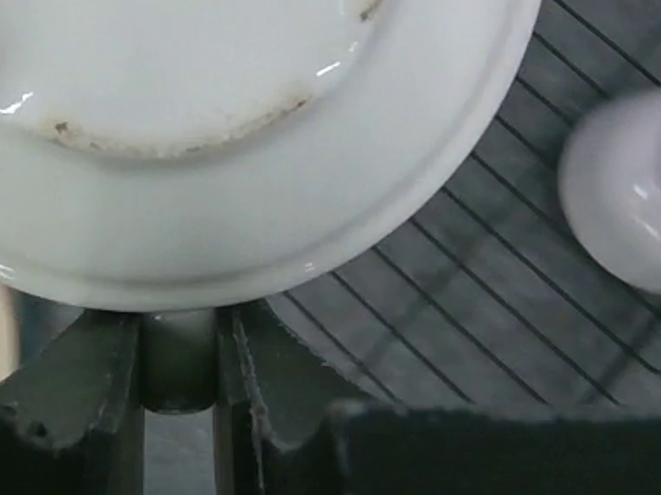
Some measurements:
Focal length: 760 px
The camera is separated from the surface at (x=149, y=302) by 0.101 meters.
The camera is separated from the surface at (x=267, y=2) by 0.089 meters.
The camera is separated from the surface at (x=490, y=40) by 0.098 meters.
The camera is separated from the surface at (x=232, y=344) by 0.098 meters.
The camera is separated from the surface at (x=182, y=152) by 0.090 meters.
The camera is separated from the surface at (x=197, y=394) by 0.111 meters.
